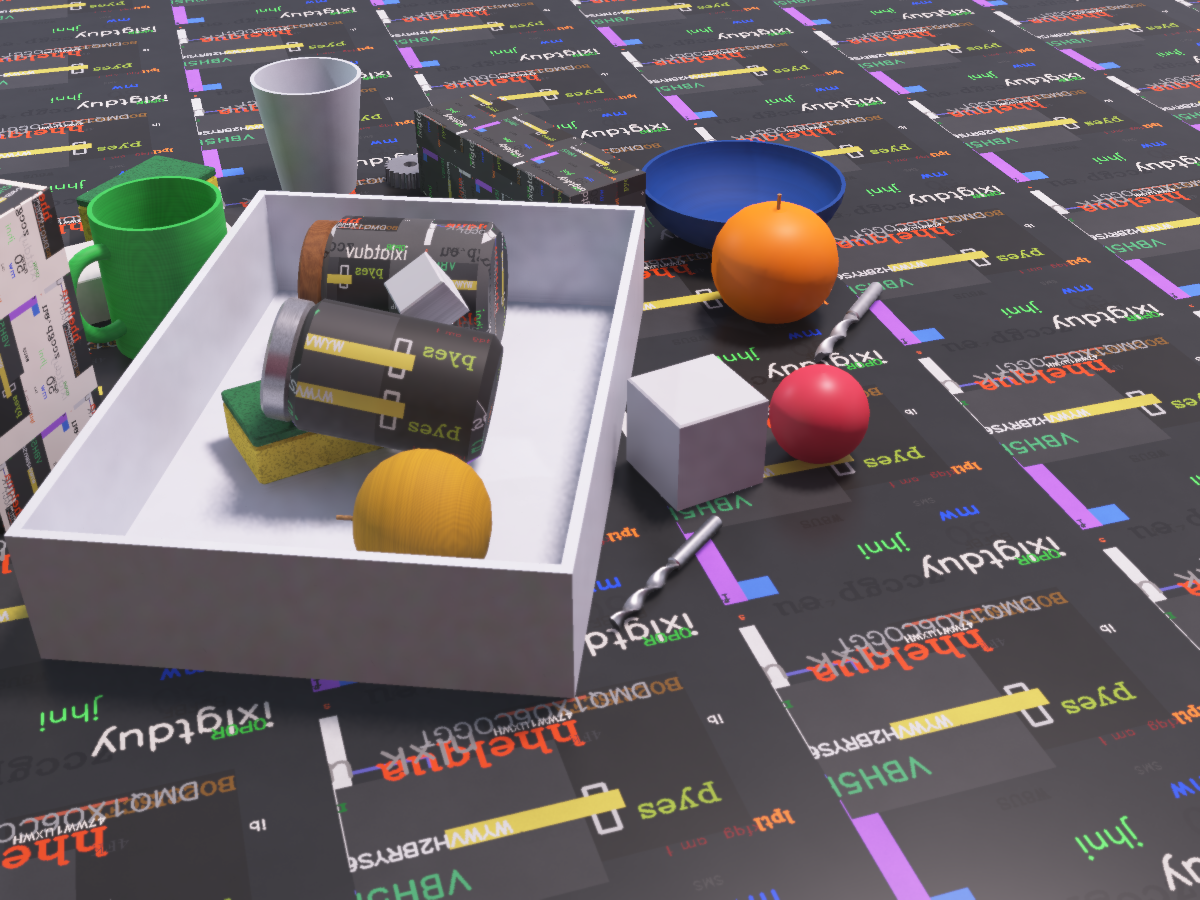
(1) Can you tell how far the mug near (150, 254) is from the camera? Report lengths in centimetres. Format: JSON
Solution: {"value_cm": 87.4}
(2) What distance separates the bowl near (735, 184) from the point at (556, 411)? Report lengths in centimetres. Format: JSON
Solution: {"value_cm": 33.6}
(3) Can you tell if the bowl near (735, 184) is more than 60 cm away from the camera? Format: JSON
Solution: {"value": true}
